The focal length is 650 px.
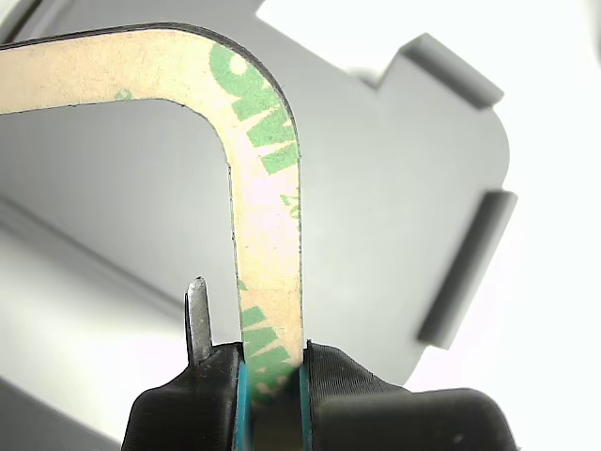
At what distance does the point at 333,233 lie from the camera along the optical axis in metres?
0.308

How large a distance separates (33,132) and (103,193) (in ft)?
0.150

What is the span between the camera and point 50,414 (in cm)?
31.0

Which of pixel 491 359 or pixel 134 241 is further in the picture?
pixel 491 359

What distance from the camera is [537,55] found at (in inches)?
15.97

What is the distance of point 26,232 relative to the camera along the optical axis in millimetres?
276

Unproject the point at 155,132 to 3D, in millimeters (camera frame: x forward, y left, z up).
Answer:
(287, 71, 49)

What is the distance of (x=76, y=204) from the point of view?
27.7 cm

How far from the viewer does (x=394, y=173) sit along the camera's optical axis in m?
0.315

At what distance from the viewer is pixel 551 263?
1.330 ft

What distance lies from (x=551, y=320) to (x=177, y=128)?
0.272m

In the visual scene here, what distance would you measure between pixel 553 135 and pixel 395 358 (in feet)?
0.664

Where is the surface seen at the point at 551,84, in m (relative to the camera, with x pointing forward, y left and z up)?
(0.409, -0.167, 0.109)

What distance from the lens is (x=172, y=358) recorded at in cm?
32.7

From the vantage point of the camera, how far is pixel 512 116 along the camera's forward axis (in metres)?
0.397

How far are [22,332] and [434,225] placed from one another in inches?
8.73

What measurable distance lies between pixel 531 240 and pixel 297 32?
200 millimetres

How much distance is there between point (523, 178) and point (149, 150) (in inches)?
9.43

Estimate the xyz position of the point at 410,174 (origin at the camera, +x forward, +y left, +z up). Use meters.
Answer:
(0.317, -0.049, 0.033)
